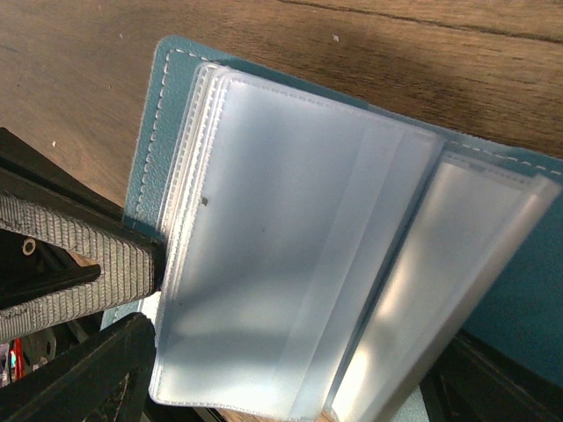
Prompt: what depth is the spot at (275,347) at
Use millimeters.
Response: 98 millimetres

Prompt: Camera-to-spot at (522,355) range, in millimeters?
Response: 91 millimetres

Prompt: Estimate the camera's range to the spot at (506,32). Use millimeters.
Response: 89 millimetres

Prompt: If you stretched a string from the spot at (396,33) straight to the spot at (506,32), how long would it be, in millimeters?
Response: 29 millimetres

Prompt: Is the spot at (122,312) nearer to the camera than the spot at (80,178), or the other way round?
Response: the spot at (122,312)

Prompt: How far off is the spot at (396,33) from whoever took this picture, in millimeters?
Response: 105 millimetres

